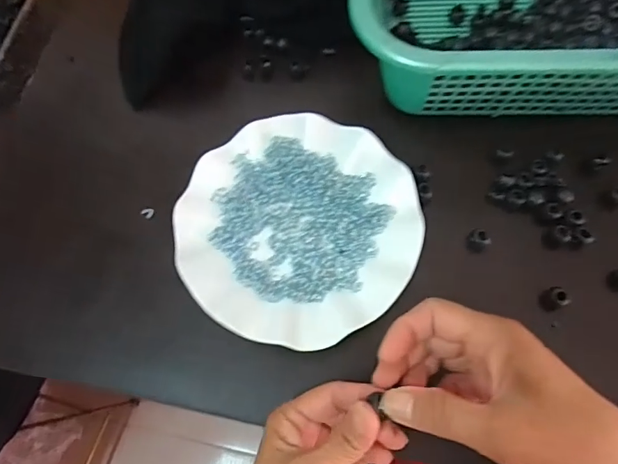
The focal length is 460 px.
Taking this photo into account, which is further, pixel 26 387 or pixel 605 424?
pixel 26 387

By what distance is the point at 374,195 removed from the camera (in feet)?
1.214

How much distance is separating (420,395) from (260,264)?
0.167 meters

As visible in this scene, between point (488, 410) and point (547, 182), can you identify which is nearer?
point (488, 410)

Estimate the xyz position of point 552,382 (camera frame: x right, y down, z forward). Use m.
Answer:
(0.117, 0.073, 0.218)

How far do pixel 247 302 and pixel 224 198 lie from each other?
0.297 ft

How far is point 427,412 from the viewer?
23.1 cm

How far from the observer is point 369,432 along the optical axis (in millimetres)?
244

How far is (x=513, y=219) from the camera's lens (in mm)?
369

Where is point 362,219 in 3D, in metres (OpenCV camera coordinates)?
(0.042, -0.009, 0.360)

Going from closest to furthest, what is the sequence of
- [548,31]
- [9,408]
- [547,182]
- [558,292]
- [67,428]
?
[558,292] < [547,182] < [548,31] < [9,408] < [67,428]

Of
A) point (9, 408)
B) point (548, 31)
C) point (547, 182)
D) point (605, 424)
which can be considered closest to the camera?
point (605, 424)

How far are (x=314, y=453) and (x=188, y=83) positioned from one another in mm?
346

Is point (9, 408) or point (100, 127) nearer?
point (100, 127)

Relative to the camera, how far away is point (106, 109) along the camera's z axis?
429 millimetres

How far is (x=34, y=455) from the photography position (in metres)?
0.951

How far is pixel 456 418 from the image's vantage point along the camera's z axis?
221 millimetres

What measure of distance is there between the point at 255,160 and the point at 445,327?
21.1 cm

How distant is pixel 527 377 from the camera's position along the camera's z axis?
222mm

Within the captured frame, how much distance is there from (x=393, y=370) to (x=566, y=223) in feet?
0.651

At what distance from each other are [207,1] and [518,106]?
29.4 centimetres

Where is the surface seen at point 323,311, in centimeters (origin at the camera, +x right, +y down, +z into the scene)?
(1.1, 5.9, 33.5)

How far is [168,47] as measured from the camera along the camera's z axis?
439 millimetres
